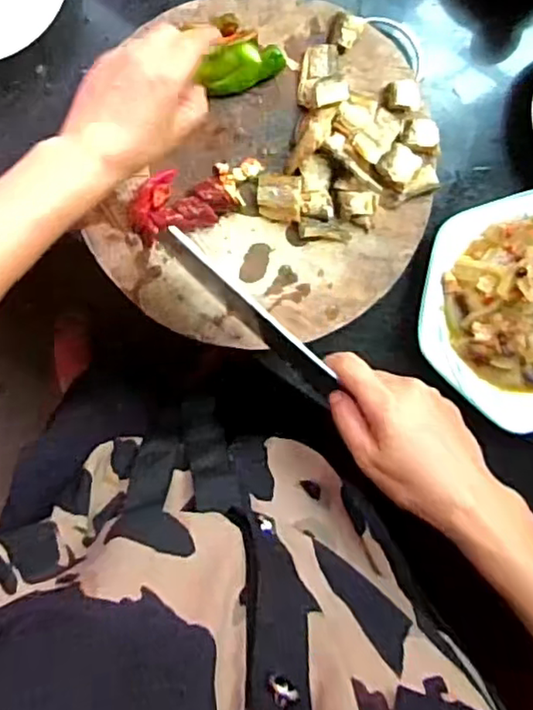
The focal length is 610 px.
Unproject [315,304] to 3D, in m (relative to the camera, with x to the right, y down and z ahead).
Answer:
(0.041, -0.053, 0.540)

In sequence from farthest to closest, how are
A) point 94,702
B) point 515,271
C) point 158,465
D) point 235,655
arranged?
point 515,271 → point 158,465 → point 235,655 → point 94,702

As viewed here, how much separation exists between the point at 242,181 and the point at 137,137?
159 mm

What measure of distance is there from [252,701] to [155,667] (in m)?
0.04

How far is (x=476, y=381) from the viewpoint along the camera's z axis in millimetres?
576

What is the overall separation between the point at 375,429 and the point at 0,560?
23.5 centimetres

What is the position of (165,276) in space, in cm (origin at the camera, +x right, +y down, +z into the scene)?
(-8.8, -7.5, 52.0)

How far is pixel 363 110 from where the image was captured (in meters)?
0.50

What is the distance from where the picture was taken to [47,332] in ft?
3.98

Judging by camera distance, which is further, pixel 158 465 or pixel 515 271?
pixel 515 271

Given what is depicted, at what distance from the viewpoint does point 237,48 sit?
0.39 metres

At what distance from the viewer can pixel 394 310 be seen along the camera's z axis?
0.57 meters

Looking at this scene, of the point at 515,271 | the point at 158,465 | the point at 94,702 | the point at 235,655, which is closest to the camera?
the point at 94,702

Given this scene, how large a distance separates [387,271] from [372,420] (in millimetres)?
160

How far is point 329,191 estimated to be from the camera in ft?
1.70

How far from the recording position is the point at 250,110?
1.662 feet

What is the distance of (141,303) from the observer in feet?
1.72

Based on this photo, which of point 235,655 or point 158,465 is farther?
point 158,465

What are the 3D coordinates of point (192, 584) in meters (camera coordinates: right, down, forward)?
(-0.035, 0.093, 0.305)

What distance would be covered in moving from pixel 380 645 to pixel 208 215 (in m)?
0.32

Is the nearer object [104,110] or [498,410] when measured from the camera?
[104,110]

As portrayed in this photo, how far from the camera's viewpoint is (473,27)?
64.0 cm

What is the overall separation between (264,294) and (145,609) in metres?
0.29
